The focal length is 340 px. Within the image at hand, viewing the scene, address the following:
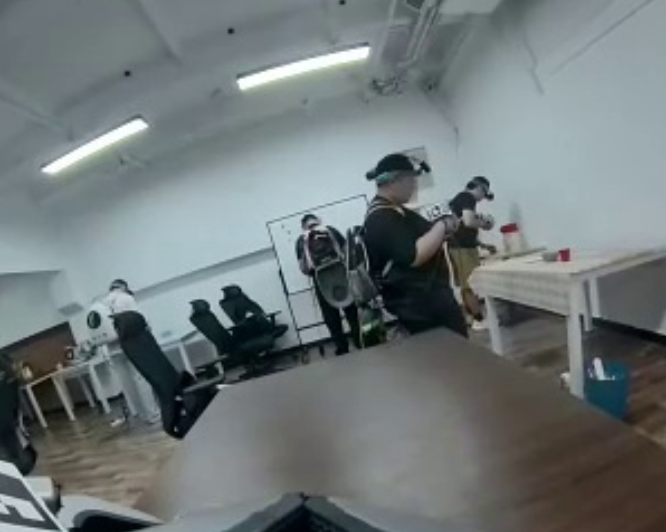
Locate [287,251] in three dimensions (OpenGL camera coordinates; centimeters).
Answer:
(-58.0, 19.3, -432.9)

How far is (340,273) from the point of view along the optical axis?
3.368m

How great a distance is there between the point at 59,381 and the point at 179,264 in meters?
2.707

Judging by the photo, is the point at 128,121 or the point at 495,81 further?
the point at 495,81

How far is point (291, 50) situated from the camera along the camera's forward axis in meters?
3.471

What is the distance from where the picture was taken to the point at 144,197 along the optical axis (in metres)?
4.719

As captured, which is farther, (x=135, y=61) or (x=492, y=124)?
(x=492, y=124)

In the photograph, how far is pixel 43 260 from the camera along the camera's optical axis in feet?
13.562

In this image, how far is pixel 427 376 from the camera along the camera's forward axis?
768mm

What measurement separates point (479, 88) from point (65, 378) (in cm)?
721.2

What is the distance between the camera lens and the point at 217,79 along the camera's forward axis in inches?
147.17

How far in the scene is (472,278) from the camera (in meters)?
2.752

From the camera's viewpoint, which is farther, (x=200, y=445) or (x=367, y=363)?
(x=367, y=363)

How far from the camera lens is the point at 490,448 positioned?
436 mm

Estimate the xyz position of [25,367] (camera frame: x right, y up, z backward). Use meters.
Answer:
(-5.001, -1.430, -4.077)

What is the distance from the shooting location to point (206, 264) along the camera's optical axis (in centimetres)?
477.5

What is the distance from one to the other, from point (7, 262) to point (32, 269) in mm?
409

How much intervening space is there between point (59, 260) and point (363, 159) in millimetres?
4878

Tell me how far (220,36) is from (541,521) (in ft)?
13.761

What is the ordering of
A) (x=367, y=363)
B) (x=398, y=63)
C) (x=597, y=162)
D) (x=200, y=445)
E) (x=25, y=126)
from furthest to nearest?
(x=398, y=63) > (x=25, y=126) > (x=597, y=162) > (x=367, y=363) > (x=200, y=445)

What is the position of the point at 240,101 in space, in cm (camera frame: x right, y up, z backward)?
(-116.6, 218.4, -427.4)

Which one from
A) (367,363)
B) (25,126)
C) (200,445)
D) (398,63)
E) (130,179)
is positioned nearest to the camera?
(200,445)

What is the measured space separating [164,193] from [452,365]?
197.43 inches
